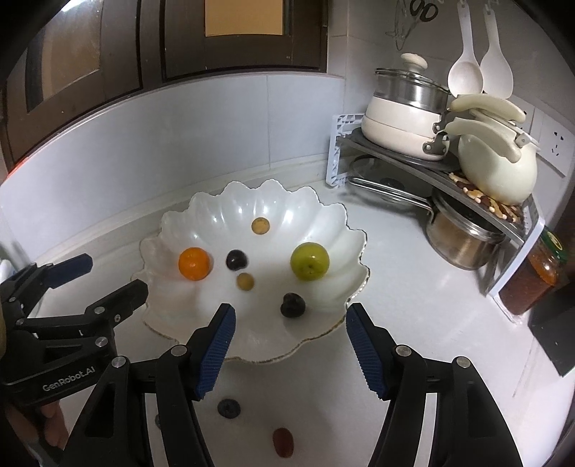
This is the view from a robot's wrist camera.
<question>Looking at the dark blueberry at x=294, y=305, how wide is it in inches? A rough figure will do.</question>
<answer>1 inch</answer>
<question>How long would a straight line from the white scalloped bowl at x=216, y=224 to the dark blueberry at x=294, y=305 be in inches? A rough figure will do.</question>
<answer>7 inches</answer>
